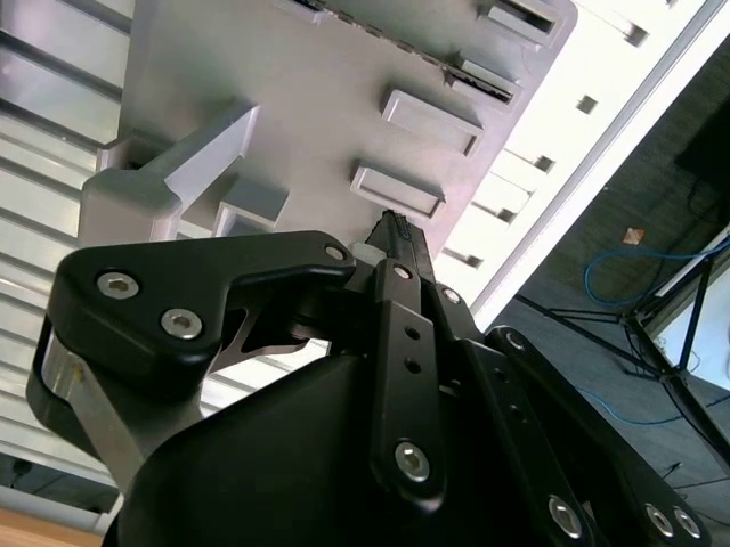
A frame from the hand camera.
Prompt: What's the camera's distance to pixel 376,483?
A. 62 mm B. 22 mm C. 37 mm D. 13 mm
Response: A

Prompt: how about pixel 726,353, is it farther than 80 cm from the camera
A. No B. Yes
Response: B

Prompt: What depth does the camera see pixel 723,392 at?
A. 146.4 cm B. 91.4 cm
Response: A

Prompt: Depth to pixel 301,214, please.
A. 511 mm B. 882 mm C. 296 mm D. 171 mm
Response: C

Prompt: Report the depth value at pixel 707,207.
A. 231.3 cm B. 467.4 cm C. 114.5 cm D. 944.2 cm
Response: C

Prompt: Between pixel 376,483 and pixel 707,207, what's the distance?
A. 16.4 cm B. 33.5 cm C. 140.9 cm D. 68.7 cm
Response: C

